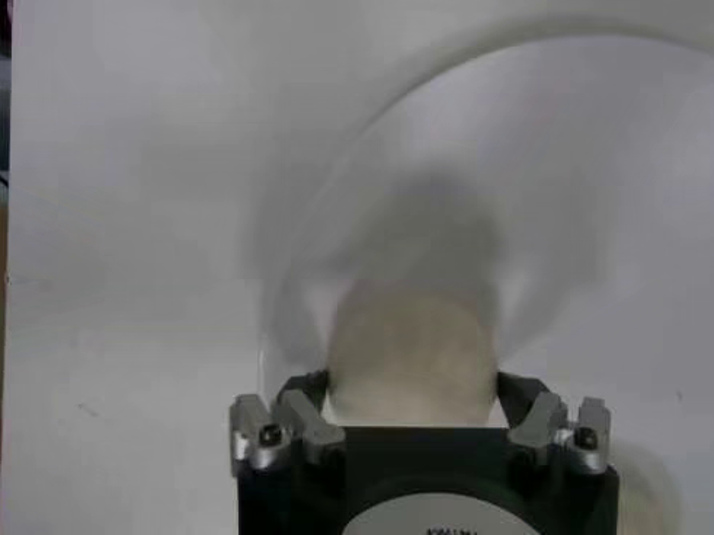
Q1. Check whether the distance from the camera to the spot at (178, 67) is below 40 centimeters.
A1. yes

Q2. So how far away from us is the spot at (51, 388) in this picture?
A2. Depth: 25.0 centimeters.

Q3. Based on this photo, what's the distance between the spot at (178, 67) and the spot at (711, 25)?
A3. About 27.5 centimeters.

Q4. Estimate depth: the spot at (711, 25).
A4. It's 23.8 centimeters away.

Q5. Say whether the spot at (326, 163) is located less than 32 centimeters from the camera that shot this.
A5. yes

